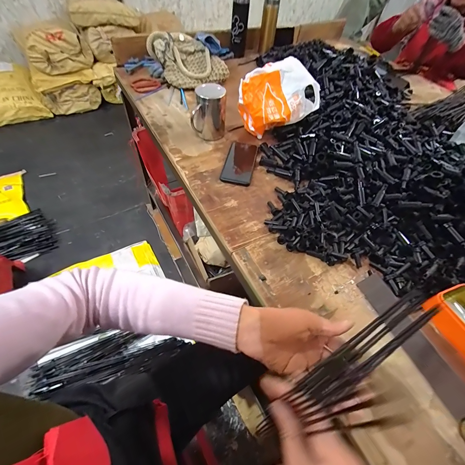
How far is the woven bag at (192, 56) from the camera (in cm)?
87.9
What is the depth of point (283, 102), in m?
0.618
